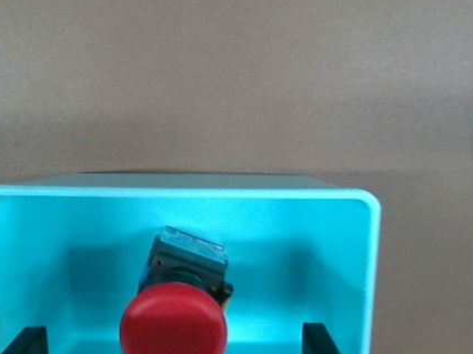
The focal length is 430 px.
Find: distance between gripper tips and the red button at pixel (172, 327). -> That's about 0.015 m.
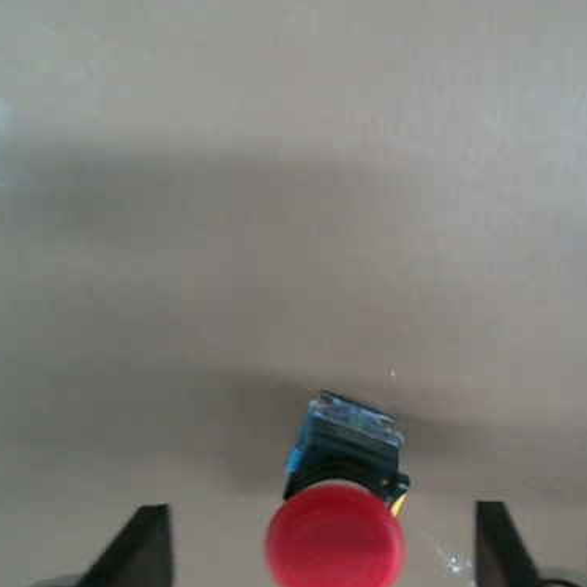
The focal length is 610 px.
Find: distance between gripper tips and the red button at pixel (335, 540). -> That's about 0.006 m.
